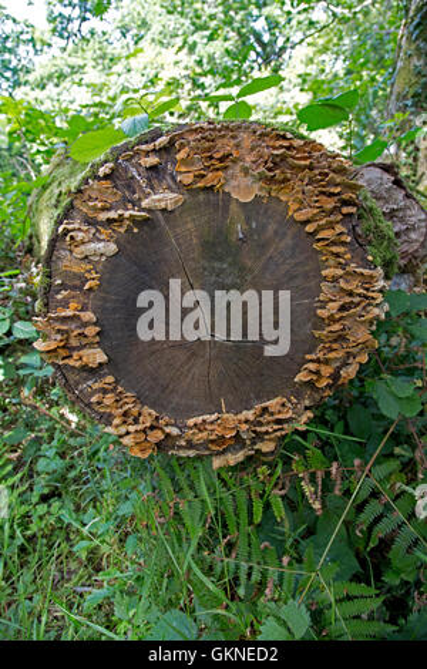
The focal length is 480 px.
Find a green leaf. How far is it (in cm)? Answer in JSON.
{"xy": [96, 144], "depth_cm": 77.6}
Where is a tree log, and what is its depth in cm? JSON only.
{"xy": [212, 251], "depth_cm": 74.6}
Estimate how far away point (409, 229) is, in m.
1.008
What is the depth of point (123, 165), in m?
0.738
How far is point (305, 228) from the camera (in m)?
0.735
